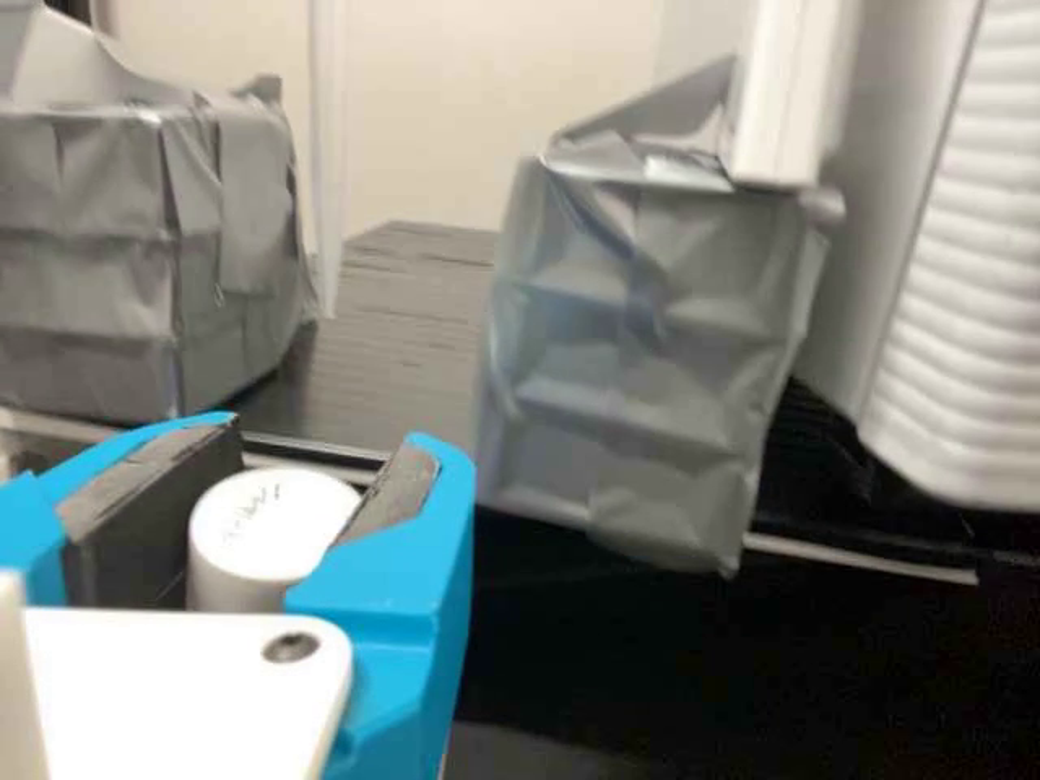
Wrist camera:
### How broad is the grey taped block?
8.6 centimeters

### What's the physical length of the grey taped block?
15.4 centimeters

